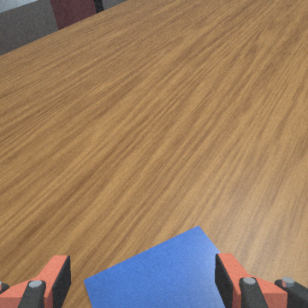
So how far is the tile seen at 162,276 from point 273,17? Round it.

About 55 centimeters

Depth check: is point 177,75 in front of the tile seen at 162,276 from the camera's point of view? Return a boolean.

False

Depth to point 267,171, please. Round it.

About 25 centimeters

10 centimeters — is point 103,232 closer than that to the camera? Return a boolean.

False

